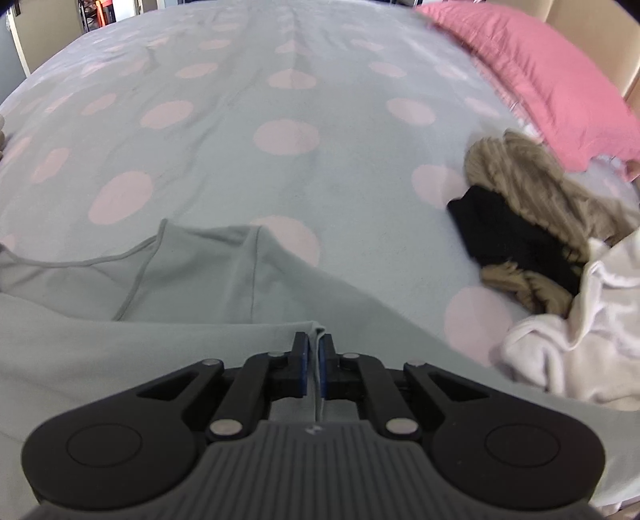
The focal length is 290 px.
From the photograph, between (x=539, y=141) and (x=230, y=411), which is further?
(x=539, y=141)

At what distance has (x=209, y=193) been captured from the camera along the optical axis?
25.6 cm

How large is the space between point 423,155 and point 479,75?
17.96 inches

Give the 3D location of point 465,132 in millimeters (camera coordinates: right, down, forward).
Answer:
(213, -194, 351)

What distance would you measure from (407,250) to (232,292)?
0.472 ft

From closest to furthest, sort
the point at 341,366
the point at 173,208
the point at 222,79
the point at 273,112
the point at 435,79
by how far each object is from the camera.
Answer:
the point at 341,366 → the point at 173,208 → the point at 273,112 → the point at 222,79 → the point at 435,79

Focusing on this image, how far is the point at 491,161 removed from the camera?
11.78 inches

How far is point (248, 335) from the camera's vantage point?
0.15 metres

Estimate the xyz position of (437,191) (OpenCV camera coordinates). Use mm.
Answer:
(126, -81, 282)

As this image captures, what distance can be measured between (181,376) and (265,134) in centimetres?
28.8

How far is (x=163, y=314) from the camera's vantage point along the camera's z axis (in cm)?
19.6

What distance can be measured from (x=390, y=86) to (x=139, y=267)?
1.389ft

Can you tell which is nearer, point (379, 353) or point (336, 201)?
point (379, 353)

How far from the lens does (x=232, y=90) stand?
352mm

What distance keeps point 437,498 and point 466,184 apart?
1.067 feet

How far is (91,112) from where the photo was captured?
0.33 metres

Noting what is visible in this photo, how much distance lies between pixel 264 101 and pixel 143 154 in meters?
0.17

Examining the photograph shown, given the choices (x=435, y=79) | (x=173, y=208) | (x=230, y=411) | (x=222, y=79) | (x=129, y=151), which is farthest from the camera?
(x=435, y=79)

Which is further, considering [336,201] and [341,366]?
[336,201]

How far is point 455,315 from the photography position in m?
0.21

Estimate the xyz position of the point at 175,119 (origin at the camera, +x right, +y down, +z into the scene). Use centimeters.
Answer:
(-17.3, -18.9, 31.3)

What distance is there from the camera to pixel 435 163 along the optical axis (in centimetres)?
30.4

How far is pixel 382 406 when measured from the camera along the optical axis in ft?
0.21
